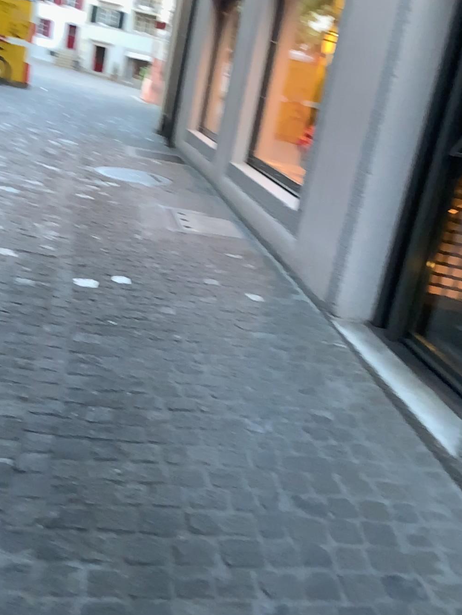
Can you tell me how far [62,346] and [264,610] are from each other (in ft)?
4.94

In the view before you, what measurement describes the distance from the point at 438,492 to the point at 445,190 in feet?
4.93

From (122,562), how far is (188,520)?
25cm

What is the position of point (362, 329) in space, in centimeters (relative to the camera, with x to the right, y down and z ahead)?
(64, 11, 362)

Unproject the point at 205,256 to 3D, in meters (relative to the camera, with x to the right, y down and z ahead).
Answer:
(-0.16, -0.33, 4.66)

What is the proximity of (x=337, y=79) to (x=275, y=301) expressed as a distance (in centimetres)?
143

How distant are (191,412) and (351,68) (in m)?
2.39

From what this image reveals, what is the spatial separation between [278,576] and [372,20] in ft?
9.68

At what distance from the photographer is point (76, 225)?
487 centimetres

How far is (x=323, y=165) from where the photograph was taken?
14.0 ft

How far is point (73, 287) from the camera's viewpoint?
143 inches

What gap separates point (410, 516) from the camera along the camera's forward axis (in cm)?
217

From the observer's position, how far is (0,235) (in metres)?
4.22

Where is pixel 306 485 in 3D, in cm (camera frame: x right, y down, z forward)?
(23, 53, 224)

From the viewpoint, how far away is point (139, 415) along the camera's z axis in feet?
8.13

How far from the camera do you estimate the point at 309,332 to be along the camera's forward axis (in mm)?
3567

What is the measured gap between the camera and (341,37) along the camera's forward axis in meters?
4.38

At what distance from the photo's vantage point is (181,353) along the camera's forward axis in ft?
10.0
